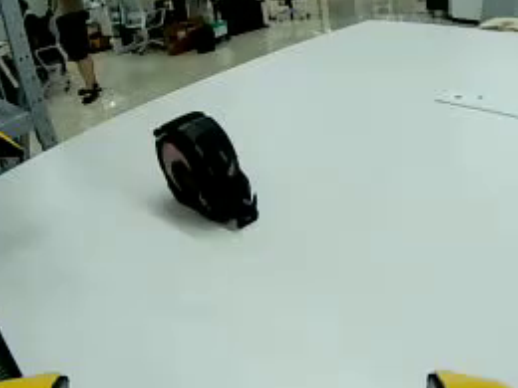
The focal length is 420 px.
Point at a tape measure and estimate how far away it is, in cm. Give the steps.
Location: (200, 168)
Edges: (179, 117), (226, 222)
Apparent size = √((226 - 179)² + (222 - 117)²) = 115 px
Physical size ≈ 10.0 cm
Depth = focal length · physical size / apparent size = 420 · 10.0 / 115 = 36.5 cm
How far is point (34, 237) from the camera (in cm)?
39.8
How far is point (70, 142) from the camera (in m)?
0.634
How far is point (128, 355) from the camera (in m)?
0.252
